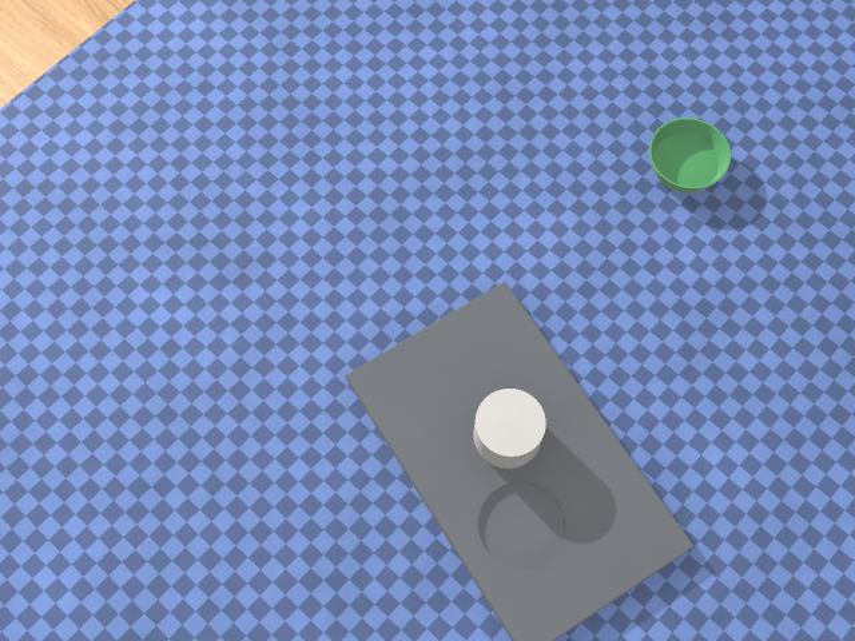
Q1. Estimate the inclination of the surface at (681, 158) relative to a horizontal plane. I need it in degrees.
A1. 0 degrees

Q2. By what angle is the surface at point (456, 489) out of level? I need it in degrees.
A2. 0 degrees

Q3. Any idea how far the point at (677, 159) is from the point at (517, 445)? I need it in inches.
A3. 9 inches

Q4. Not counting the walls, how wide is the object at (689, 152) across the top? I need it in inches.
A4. 2 inches

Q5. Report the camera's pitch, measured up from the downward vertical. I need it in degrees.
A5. 22 degrees

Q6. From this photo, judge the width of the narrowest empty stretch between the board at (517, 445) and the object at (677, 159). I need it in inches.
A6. 5 inches

